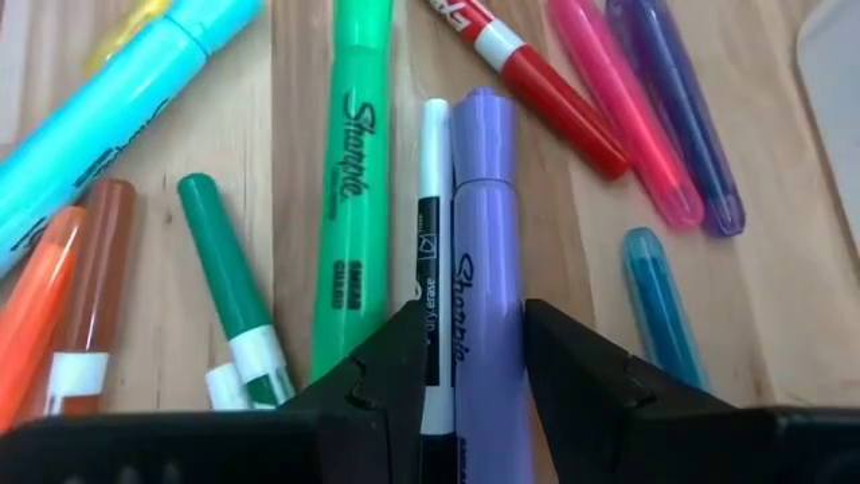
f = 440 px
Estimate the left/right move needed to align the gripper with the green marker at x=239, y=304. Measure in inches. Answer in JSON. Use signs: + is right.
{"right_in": -2.2}
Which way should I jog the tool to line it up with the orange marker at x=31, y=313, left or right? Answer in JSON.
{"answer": "left"}
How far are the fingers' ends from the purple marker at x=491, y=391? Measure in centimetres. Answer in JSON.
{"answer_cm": 2.2}
